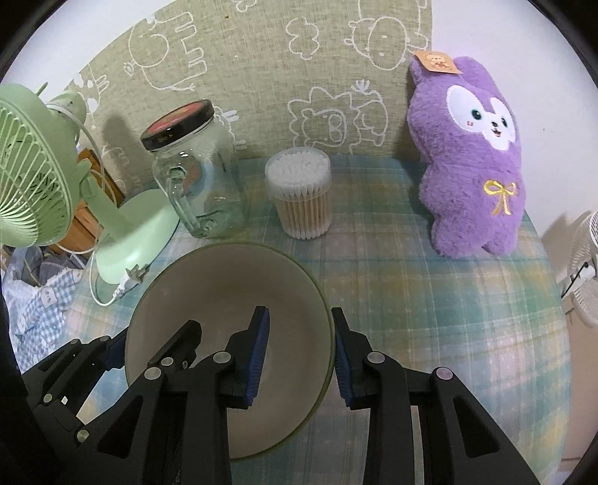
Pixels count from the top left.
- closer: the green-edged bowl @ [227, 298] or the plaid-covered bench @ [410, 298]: the green-edged bowl
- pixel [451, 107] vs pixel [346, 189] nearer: pixel [451, 107]
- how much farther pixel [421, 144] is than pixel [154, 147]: 36 millimetres
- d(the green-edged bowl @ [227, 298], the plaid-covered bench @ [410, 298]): 150 millimetres
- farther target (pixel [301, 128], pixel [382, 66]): pixel [301, 128]
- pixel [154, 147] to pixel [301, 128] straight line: 186 millimetres
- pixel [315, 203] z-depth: 197 millimetres
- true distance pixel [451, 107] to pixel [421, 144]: 55 millimetres
